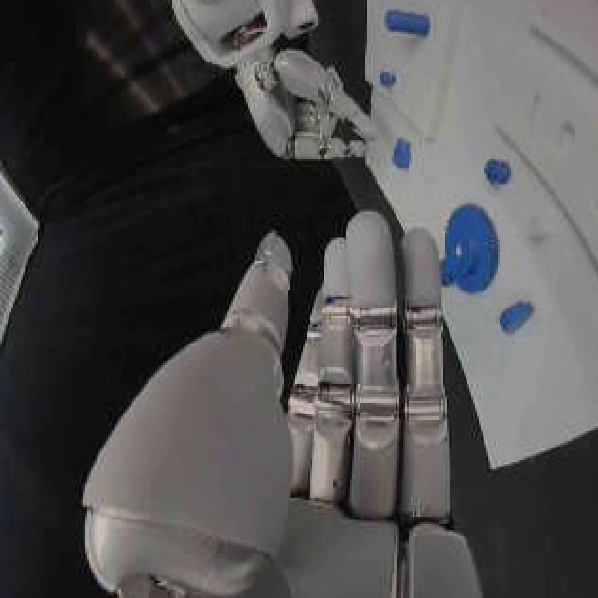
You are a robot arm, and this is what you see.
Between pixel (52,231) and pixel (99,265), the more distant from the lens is pixel (52,231).
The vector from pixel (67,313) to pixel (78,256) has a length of 271 mm.
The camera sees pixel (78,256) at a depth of 950 mm.
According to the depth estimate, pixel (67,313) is 804 mm from the camera.
